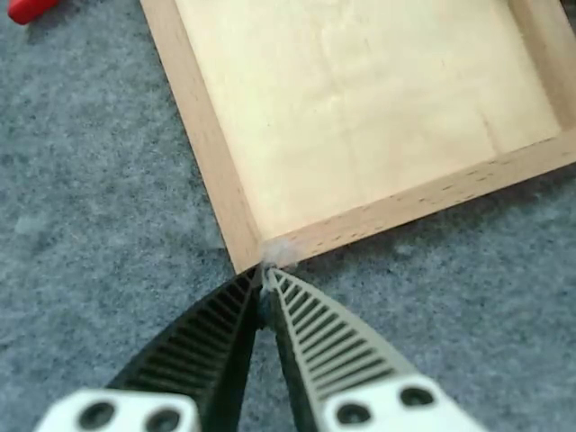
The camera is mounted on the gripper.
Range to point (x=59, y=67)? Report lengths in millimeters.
143 millimeters
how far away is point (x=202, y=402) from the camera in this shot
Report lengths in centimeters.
7.5 centimeters
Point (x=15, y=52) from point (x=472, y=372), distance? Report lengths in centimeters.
18.8 centimeters
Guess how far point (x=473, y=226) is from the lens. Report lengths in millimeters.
128 millimeters
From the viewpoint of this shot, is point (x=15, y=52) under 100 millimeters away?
Nope
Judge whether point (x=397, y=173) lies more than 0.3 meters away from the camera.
Nope
